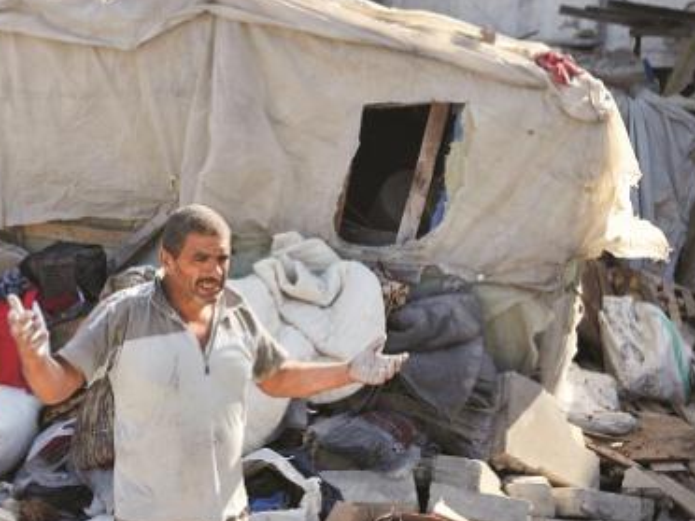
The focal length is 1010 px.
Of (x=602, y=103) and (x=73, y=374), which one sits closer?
(x=73, y=374)

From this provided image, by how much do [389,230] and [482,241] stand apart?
110 cm

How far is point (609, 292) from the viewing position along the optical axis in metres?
8.90

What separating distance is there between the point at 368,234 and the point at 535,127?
4.56 feet

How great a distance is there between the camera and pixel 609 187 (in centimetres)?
610

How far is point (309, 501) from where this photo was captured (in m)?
4.59

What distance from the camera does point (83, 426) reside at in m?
4.88

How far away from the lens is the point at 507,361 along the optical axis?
628 centimetres

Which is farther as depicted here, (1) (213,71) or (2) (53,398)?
(1) (213,71)

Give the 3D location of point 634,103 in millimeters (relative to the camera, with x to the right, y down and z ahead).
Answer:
(2954, -1615, 10857)

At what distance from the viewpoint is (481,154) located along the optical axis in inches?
240

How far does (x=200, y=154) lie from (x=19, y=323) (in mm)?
3568

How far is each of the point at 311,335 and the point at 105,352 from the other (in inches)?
105

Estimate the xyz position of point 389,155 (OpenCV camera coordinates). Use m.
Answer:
(0.32, -0.82, 8.07)

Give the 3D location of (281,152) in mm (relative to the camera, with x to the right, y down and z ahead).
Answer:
(-409, -662, 6222)

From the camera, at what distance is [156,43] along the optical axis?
246 inches

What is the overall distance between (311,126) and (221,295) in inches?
130

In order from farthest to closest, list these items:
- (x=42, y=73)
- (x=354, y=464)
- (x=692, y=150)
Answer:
(x=692, y=150)
(x=42, y=73)
(x=354, y=464)

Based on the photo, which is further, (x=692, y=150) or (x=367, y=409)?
(x=692, y=150)

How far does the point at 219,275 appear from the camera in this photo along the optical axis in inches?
116

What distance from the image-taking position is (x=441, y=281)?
20.3 ft

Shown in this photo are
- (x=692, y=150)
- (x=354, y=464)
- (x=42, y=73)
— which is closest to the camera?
(x=354, y=464)

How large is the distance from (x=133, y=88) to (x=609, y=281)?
4638 mm
